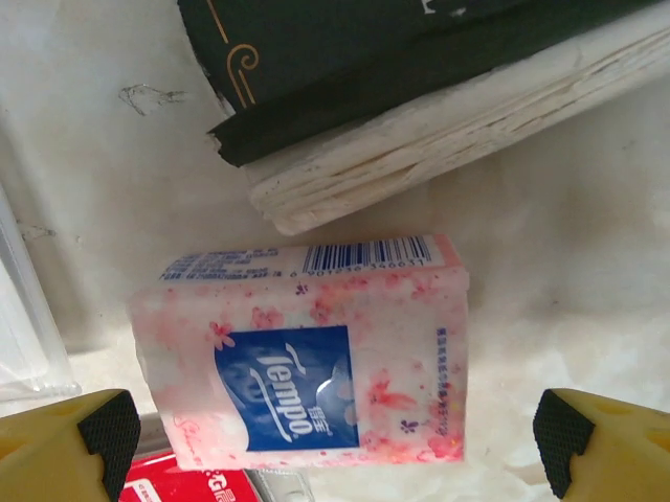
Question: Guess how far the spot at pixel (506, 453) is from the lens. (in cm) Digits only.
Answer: 13

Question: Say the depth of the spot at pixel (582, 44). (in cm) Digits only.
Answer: 7

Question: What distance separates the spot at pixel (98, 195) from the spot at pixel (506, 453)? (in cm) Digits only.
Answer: 14

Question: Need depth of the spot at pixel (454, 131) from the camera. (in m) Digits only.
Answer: 0.08

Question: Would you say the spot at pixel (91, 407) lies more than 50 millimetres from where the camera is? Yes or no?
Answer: yes

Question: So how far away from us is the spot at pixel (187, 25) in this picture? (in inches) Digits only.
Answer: 3

